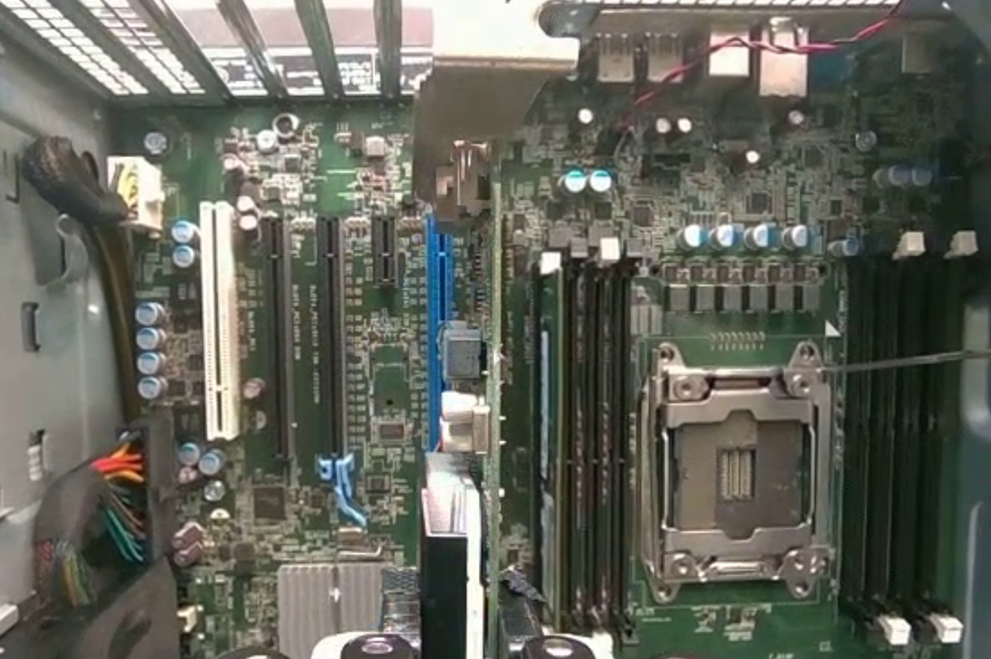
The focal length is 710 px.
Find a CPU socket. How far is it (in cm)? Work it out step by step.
Pixel: (734, 436)
Edges: (734, 369), (736, 581)
Size in the image = sqrt((736 - 734)^2 + (581 - 369)^2) = 212 px
True size ≈ 8.4 cm
Depth = focal length * true size / size in the image = 710 * 8.4 / 212 = 28.1 cm
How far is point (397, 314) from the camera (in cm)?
27.0
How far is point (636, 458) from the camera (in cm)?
27.4
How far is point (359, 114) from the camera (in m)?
0.27
